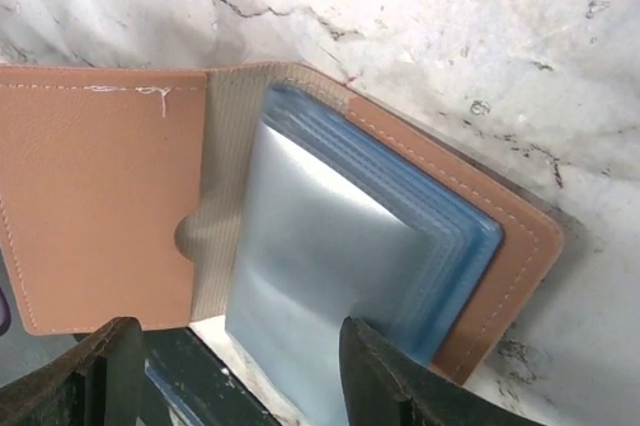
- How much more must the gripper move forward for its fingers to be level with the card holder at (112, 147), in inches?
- 1.3 inches
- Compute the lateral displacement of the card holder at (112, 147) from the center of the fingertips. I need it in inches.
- 1.3 inches left
